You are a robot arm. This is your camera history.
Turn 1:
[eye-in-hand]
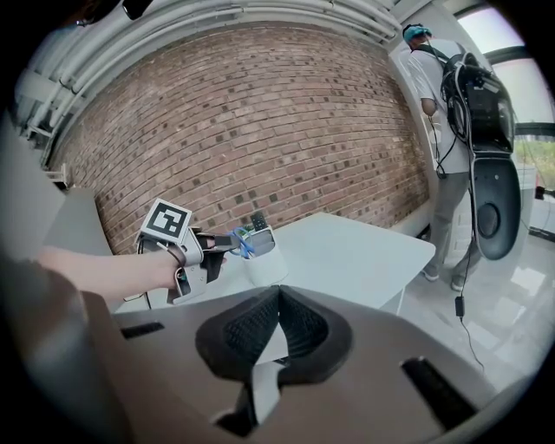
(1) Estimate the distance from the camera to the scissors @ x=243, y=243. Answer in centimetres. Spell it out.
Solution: Thirty-one centimetres
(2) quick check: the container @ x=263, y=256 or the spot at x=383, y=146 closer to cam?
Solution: The container @ x=263, y=256
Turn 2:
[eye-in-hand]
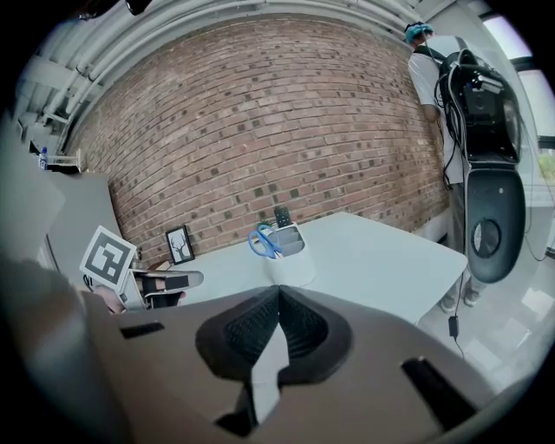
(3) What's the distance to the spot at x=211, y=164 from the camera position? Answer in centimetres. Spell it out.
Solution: Sixty-one centimetres
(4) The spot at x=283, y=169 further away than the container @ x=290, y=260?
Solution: Yes
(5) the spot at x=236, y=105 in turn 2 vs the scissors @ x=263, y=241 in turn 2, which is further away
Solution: The spot at x=236, y=105 in turn 2
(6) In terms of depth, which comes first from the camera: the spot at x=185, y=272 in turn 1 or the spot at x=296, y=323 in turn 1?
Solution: The spot at x=296, y=323 in turn 1
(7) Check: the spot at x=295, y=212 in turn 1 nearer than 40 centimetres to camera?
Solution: No
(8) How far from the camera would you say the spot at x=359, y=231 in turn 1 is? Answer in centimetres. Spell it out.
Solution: Forty centimetres
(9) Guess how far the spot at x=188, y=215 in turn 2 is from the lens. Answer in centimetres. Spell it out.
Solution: Sixty-five centimetres
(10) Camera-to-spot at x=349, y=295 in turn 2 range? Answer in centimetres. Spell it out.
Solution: Twenty-one centimetres
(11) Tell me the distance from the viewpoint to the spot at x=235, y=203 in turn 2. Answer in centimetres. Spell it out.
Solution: Sixty-seven centimetres
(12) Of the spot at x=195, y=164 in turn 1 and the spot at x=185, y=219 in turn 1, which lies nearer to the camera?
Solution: The spot at x=185, y=219 in turn 1
